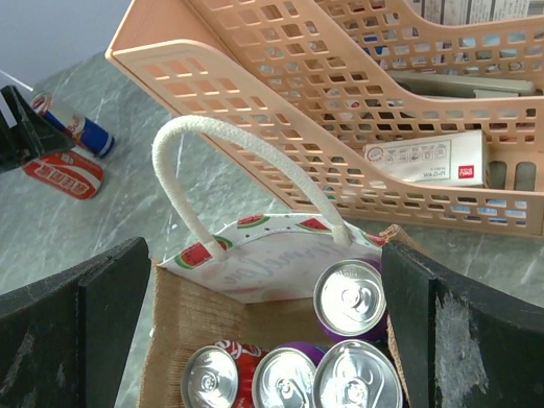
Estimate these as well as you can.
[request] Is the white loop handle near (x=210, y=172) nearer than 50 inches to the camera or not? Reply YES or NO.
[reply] YES
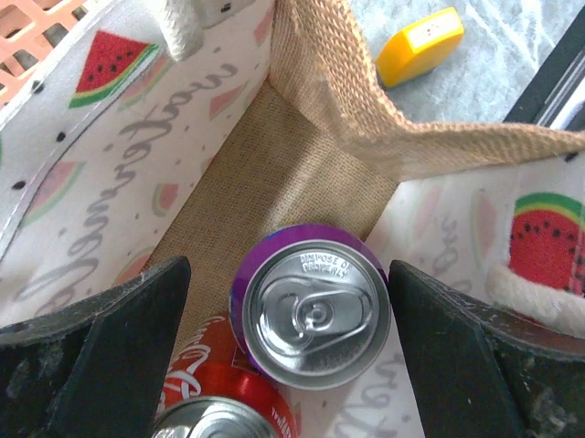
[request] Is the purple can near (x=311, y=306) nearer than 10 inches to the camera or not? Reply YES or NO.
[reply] YES
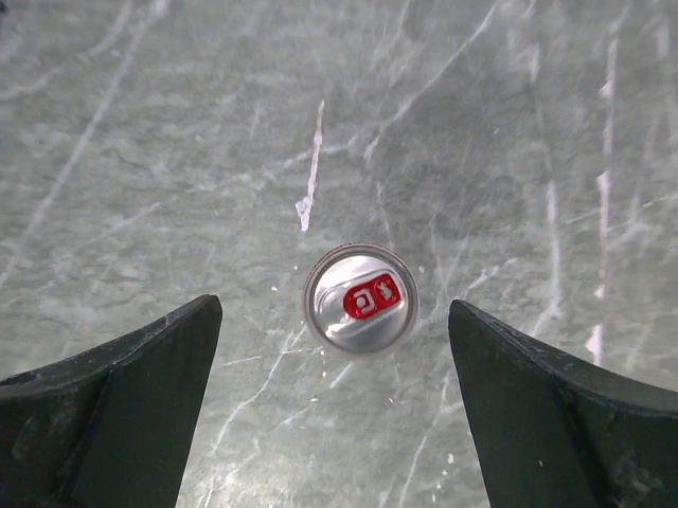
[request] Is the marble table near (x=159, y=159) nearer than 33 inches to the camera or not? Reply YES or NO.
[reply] YES
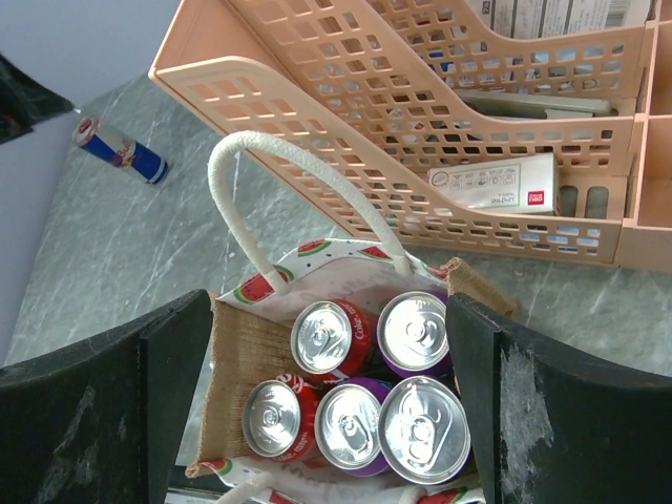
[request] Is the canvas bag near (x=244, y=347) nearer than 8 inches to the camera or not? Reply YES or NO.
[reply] NO
